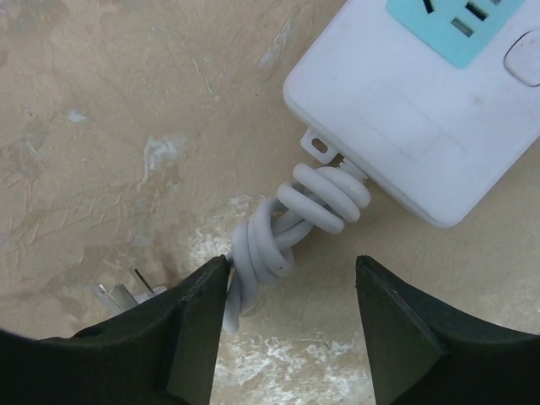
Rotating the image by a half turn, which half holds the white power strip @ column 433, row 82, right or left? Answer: left
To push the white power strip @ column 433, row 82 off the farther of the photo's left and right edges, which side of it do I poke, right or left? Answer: right
